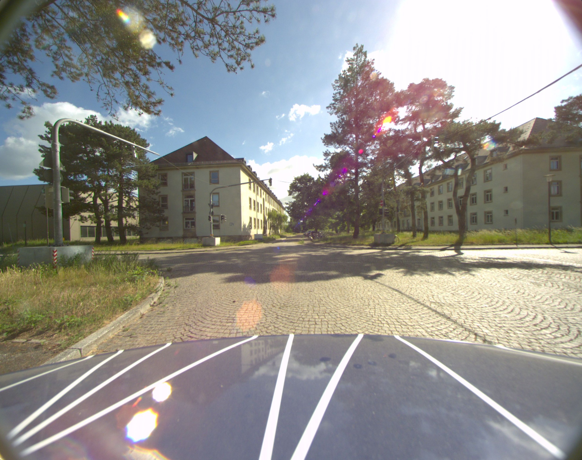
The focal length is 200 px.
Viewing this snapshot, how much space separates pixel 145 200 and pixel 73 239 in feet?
46.2

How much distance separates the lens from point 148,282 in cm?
650

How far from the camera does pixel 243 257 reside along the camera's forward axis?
1283 cm

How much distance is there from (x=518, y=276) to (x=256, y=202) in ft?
122

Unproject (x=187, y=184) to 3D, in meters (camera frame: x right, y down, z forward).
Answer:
(-17.34, -7.99, 33.88)

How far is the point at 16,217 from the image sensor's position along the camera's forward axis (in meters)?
34.2

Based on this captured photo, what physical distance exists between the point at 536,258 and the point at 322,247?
13539 millimetres

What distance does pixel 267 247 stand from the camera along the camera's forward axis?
2158cm

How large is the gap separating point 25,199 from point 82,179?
20778mm

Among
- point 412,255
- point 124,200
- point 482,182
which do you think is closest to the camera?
point 412,255

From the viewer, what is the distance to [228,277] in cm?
773

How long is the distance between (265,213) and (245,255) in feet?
117

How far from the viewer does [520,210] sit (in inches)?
1137

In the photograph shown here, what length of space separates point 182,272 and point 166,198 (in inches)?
1302

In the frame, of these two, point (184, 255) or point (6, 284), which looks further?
point (184, 255)

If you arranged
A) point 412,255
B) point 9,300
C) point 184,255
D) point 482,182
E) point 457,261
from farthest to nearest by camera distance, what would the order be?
point 482,182
point 184,255
point 412,255
point 457,261
point 9,300

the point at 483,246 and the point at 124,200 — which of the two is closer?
the point at 483,246

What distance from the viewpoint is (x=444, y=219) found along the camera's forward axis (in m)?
44.8

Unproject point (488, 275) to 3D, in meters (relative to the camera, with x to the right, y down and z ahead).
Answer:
(7.01, 1.53, 7.27)

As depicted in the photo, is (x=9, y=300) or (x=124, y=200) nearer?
(x=9, y=300)

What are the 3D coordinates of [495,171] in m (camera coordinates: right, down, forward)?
(32.40, -9.67, 32.55)

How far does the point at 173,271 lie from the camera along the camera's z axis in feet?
29.7

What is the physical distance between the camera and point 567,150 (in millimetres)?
27649
